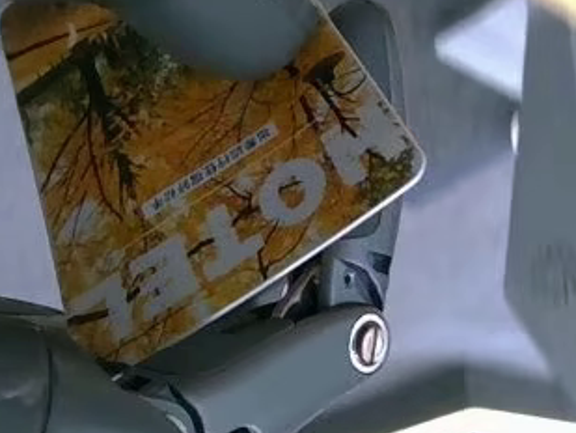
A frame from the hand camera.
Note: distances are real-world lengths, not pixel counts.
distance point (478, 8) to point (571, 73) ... 24 cm
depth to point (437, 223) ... 230 cm
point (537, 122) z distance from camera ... 141 cm
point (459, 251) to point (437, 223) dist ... 22 cm
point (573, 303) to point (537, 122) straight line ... 35 cm
